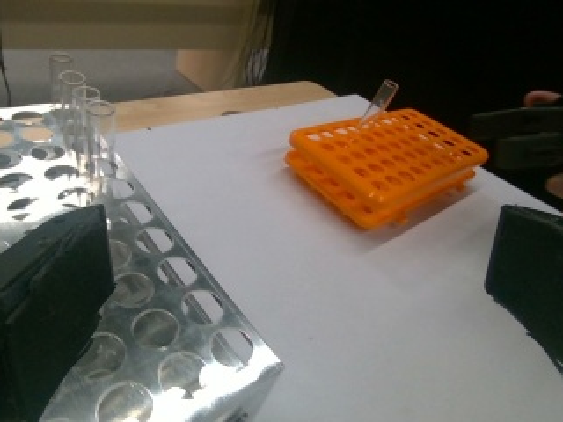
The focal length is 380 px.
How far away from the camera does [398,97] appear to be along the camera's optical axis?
1293mm

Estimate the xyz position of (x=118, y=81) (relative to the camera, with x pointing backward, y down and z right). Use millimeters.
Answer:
(-1979, -690, -869)

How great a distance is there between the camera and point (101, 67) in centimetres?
205.2

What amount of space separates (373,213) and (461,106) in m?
0.93

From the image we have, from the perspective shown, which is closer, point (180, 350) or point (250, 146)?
point (180, 350)

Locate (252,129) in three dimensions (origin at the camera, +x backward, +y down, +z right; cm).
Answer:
(-47.7, -10.2, -3.7)

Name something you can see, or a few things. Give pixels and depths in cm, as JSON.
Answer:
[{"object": "metal rack", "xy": [132, 308], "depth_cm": 16.1}]

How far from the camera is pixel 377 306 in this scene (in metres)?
0.30

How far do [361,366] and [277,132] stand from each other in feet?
1.02

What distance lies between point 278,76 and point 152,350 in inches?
59.28

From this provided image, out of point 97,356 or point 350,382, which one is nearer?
point 97,356

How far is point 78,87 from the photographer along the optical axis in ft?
0.73

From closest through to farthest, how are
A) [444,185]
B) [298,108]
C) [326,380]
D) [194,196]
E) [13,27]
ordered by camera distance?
[326,380] → [194,196] → [444,185] → [298,108] → [13,27]

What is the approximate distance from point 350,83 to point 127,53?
1582 millimetres

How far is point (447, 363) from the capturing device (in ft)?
0.92

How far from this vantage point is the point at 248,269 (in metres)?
0.30

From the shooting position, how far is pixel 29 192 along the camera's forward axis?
0.637 ft

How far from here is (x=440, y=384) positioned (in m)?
0.26
